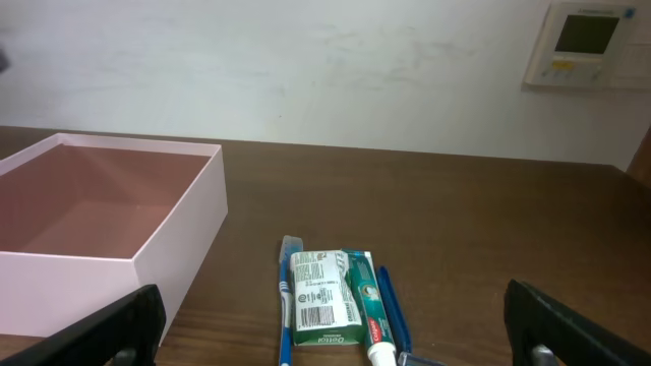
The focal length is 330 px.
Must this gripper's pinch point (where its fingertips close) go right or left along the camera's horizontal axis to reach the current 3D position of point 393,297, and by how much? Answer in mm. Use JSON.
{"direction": "right", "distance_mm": 65}

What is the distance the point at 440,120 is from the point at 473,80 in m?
0.08

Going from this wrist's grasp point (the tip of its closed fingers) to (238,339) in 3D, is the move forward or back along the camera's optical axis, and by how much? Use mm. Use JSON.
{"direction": "forward", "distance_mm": 173}

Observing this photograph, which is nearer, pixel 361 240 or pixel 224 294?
pixel 224 294

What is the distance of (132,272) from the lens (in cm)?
22.5

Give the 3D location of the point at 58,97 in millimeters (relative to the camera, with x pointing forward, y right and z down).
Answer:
(590, -477, -153)

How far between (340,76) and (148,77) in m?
0.33

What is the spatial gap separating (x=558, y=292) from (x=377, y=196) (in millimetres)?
236

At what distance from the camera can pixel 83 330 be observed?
0.07m

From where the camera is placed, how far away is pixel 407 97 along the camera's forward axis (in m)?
0.58

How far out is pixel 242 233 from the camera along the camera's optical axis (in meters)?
0.39

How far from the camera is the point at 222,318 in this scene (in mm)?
283

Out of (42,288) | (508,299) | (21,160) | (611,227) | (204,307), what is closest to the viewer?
(508,299)

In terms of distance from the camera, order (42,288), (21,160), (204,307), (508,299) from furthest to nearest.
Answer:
(21,160) → (204,307) → (42,288) → (508,299)

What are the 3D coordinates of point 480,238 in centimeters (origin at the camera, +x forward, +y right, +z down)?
(40.5, 19.5, 7.0)

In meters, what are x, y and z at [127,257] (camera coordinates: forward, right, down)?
(0.340, -0.202, 0.079)

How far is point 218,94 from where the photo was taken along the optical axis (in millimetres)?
583

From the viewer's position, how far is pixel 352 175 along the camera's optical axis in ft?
1.75

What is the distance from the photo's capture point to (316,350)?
0.26 meters

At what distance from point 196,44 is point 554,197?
62.3cm

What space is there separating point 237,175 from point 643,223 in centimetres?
58.6

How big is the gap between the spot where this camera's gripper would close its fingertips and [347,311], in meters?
0.18

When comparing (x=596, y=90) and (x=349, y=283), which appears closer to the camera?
(x=349, y=283)

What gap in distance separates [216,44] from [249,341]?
0.47 meters

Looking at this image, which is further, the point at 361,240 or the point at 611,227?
the point at 611,227

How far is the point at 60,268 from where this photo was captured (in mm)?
223

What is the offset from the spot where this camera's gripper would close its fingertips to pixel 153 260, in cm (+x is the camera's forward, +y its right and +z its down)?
(15.0, -12.7, 2.4)
